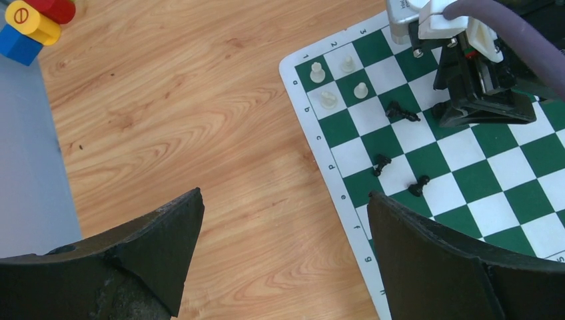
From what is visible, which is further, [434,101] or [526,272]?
[434,101]

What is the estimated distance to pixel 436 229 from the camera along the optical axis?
0.311 feet

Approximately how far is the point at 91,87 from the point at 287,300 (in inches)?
15.29

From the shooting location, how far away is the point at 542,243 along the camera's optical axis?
0.286 meters

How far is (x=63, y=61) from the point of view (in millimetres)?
415

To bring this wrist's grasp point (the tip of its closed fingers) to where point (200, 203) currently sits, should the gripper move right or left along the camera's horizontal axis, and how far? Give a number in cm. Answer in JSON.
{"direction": "left", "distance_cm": 4.3}

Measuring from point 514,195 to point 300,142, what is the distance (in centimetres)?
23.1

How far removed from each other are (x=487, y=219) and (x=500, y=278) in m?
0.293

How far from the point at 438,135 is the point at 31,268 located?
13.48 inches

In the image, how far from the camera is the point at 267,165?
345 mm

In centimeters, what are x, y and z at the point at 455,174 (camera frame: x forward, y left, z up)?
(30.8, -18.0, -1.3)

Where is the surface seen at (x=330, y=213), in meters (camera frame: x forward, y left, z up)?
(0.327, -0.049, -0.058)

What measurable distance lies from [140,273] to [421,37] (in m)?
0.181

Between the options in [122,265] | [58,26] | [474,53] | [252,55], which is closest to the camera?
[122,265]

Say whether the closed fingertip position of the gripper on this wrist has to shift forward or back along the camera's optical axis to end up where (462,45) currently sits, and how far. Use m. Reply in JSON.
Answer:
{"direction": "forward", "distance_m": 0.044}

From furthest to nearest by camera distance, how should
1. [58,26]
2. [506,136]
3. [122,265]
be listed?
[58,26] > [506,136] > [122,265]

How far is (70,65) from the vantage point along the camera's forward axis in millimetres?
412

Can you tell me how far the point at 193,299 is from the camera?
34.4cm

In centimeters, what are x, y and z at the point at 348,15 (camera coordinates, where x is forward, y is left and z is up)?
(34.9, -7.4, 17.9)

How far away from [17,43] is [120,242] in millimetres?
494

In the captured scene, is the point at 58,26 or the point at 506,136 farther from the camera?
the point at 58,26

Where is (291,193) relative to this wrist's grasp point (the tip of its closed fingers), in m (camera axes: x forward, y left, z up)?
(0.187, -0.006, -0.018)

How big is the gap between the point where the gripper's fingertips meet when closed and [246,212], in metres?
0.204

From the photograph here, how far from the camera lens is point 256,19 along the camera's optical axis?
0.370 m

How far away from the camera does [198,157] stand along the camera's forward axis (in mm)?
362

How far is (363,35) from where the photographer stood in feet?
1.124

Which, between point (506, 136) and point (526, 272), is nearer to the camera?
point (526, 272)
